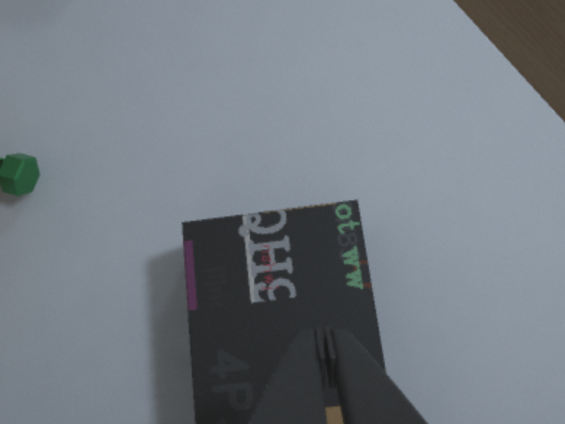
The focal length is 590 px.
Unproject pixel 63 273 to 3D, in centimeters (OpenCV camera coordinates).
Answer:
(-8.9, 2.5, 23.8)

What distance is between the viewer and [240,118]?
256 mm

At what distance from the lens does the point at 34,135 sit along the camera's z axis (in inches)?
10.18

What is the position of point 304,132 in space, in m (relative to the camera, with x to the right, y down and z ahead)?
(0.009, -0.033, 0.252)

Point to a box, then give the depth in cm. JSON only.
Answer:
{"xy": [256, 320], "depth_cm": 20.1}

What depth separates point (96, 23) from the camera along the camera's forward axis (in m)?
0.275

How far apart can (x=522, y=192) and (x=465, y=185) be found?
0.072 feet

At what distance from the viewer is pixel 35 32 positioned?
275 mm

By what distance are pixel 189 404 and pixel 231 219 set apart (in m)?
0.071

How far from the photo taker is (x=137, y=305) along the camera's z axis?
233 mm

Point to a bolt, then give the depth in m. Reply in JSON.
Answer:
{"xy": [7, 170], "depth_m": 0.237}

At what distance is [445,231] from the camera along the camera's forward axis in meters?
0.235

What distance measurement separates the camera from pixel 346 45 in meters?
0.264

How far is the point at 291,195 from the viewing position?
24.3 cm
